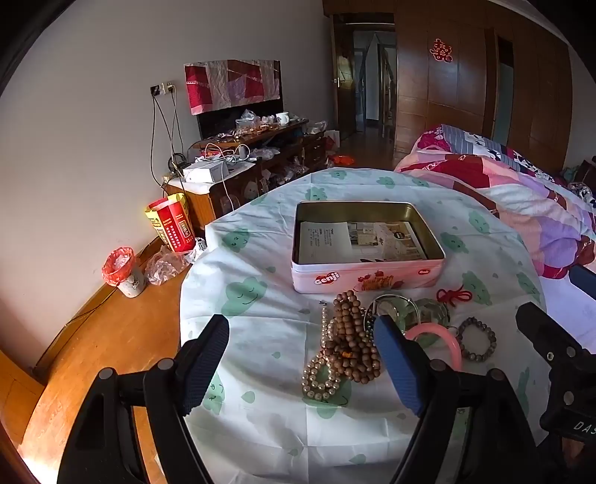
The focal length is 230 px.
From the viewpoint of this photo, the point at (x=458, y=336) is 8.0 inches away.
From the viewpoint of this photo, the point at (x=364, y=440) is 5.3 inches away.
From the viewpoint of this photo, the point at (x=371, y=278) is 10.2 inches away.
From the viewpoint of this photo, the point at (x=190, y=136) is 48.7 inches away.
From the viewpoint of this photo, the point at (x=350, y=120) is 127.1 inches away.
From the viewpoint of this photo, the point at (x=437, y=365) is 2.6 inches away.
